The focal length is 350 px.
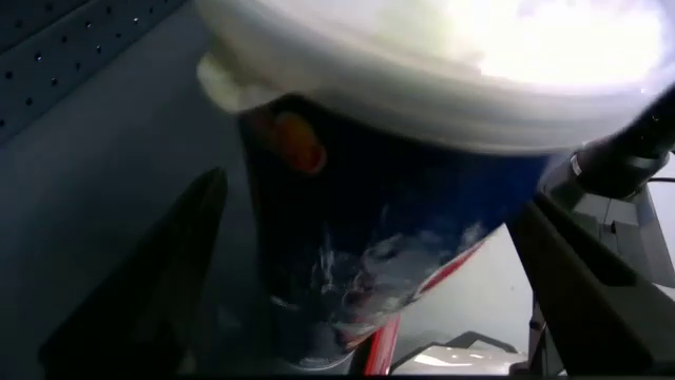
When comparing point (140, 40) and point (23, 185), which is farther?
point (140, 40)

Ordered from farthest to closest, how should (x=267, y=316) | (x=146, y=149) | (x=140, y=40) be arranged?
(x=140, y=40), (x=146, y=149), (x=267, y=316)

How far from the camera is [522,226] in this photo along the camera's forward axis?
107 mm

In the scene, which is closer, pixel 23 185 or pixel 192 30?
pixel 23 185

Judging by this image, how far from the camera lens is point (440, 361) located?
89.6cm

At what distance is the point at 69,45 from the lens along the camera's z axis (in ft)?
0.887

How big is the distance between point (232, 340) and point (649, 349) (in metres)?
0.187

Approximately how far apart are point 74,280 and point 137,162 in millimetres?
91

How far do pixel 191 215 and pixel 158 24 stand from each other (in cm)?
34.6

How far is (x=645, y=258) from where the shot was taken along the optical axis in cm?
41.7

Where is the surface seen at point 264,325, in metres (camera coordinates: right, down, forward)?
(-0.043, 0.077, 0.206)

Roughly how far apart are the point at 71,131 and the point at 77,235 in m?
0.093

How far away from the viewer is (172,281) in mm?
82

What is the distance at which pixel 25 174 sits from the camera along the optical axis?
9.29 inches

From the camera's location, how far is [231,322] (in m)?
0.205

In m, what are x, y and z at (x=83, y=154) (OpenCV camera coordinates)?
(-0.185, -0.032, 0.251)

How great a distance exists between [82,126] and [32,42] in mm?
62

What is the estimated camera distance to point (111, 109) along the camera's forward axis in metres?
0.278

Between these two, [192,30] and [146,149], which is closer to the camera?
[146,149]

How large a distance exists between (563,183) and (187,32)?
0.506m

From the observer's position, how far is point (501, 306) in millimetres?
1256

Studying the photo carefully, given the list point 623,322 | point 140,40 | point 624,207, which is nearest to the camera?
point 623,322

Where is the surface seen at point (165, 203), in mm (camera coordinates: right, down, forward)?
(-120, 4, 241)
